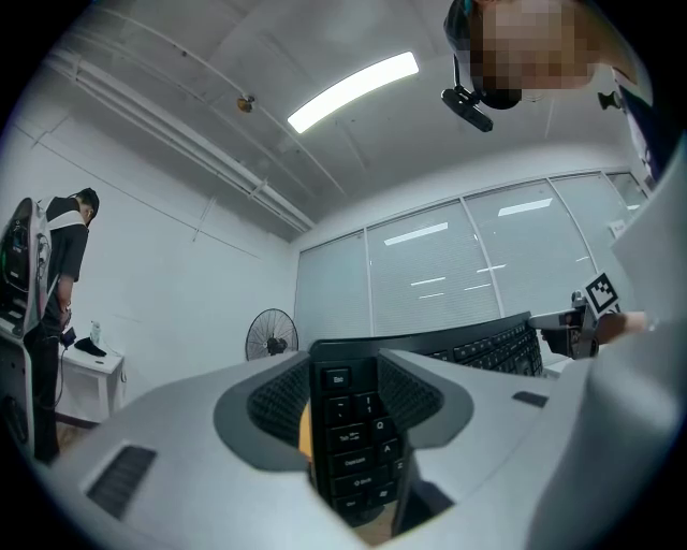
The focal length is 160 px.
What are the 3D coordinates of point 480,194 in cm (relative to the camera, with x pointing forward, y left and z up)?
(95.7, -104.3, 61.7)

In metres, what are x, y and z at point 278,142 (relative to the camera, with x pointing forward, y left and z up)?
(1.592, 0.820, 1.644)

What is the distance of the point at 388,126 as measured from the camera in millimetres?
1408

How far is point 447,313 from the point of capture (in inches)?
35.01

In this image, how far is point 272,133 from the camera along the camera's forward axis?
58.55 inches

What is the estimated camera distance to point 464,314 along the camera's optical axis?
2.752 ft

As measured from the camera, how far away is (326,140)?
5.225ft

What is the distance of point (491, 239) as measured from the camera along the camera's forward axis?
85.2 centimetres

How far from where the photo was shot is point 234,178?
4.053 feet

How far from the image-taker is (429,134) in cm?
140.8

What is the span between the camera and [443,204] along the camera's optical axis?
3.612 feet
